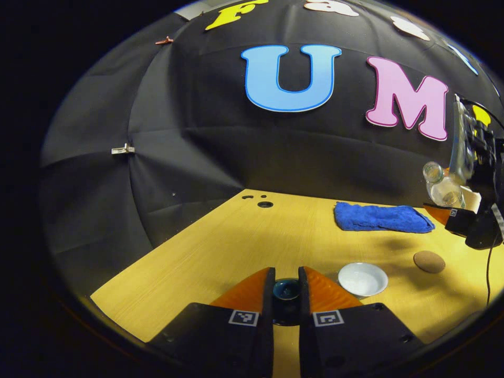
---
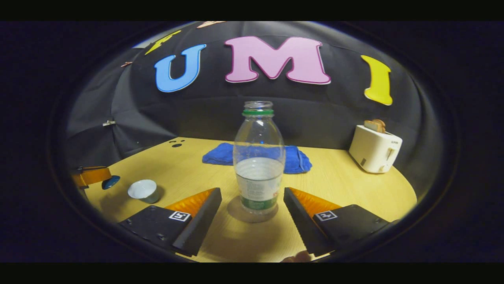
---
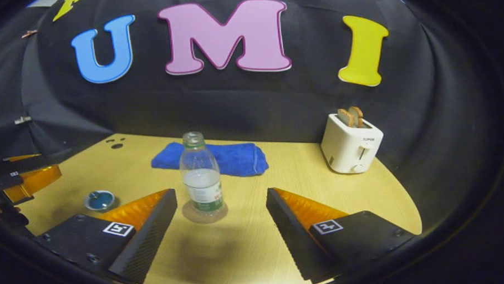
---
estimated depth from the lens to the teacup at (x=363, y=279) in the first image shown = 18.5 centimetres
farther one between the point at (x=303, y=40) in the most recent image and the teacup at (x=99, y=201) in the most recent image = the point at (x=303, y=40) in the most recent image
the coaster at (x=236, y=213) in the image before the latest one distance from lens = 18.3 centimetres
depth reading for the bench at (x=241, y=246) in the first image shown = 35.7 centimetres
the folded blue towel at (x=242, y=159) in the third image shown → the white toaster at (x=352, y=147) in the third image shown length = 31.4 centimetres
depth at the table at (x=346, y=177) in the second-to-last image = 25.6 centimetres
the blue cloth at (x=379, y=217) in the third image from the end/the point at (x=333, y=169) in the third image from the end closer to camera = the blue cloth at (x=379, y=217) in the third image from the end
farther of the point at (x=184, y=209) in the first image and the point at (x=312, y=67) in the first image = the point at (x=184, y=209) in the first image
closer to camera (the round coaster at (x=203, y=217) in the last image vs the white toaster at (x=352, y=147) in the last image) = the round coaster
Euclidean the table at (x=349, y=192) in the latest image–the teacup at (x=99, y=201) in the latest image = 62.1 centimetres
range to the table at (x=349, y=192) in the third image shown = 37.0 centimetres
